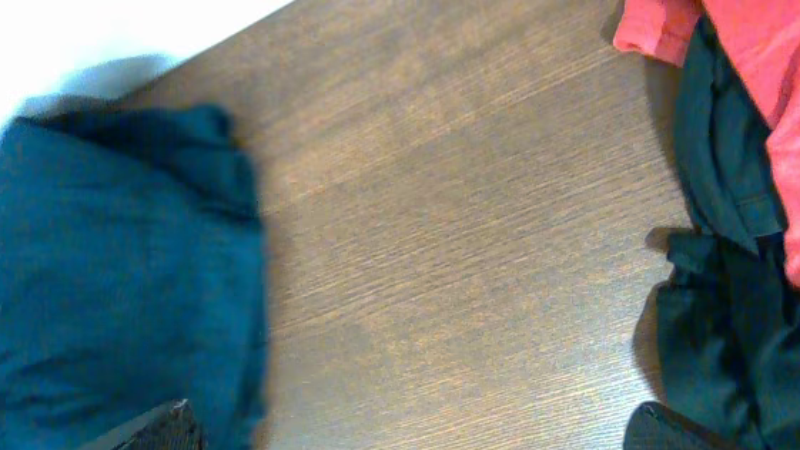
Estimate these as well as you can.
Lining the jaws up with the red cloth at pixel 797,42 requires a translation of 21 cm right and 7 cm up.
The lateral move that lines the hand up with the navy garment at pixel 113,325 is 25 cm left.
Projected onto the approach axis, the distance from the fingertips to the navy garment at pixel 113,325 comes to 25 cm.
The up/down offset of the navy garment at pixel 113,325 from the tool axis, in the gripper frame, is 14 cm down.
